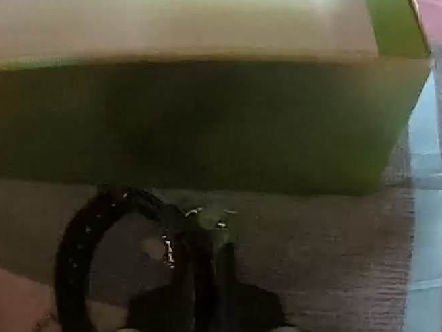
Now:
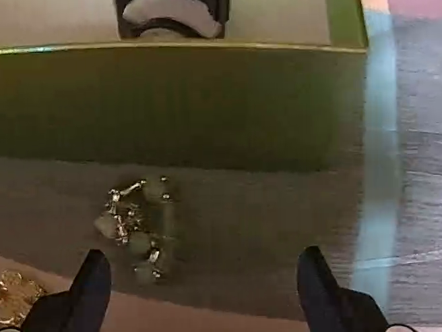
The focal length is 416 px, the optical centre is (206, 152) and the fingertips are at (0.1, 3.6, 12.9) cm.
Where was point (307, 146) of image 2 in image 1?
[358, 167]
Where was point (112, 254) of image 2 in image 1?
[162, 278]
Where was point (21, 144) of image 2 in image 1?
[62, 165]
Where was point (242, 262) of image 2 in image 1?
[298, 287]
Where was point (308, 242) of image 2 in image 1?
[364, 265]
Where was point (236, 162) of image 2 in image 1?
[288, 185]
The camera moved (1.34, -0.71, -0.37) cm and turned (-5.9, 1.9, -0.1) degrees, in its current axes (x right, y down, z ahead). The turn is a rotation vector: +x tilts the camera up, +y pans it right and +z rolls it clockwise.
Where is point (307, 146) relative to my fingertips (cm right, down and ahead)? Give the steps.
In image 1: (358, 167)
Lens distortion: too large to triangulate
Depth ≈ 13.8 cm
Right of the camera = (x − centre x) × depth / focal length = (307 − 206) × 13.8 / 416 = 3.4 cm
Down from the camera = (y − centre y) × depth / focal length = (146 − 152) × 13.8 / 416 = -0.2 cm
From the fingertips = (right, down, depth) − fingertips = (3.4, -0.2, 13.8) − (0.1, 3.6, 12.9) = (3.3, -3.8, 0.9) cm
If I closed now, would that point be between the fingertips? no
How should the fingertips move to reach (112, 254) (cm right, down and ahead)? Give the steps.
In image 1: (162, 278)
Lens distortion: small
Corrected for the turn = (162, 278) rotated by (5.9, -1.9, 0.1) degrees = (149, 233)
Disparity in x = 149 − 112 = 37 px
Pixels from centre = 149 − 206 = -57 px
Depth = (focal length × move right − pixels from centre × move ahead) / disparity = (416 × 1.34 − (-57) × (-0.37)) / 37 = (557.44 − 21.09) / 37 = 536.35 / 37 = 14.5 cm
Right of the camera ≈ -3.4 cm
Down from the camera ≈ 3.7 cm
From the fingertips = (right, down, depth) − fingertips = (-3.4, 3.7, 14.5) − (0.1, 3.6, 12.9) = (-3.5, 0.1, 1.6) cm
If I closed now, would that point be between the fingertips? no
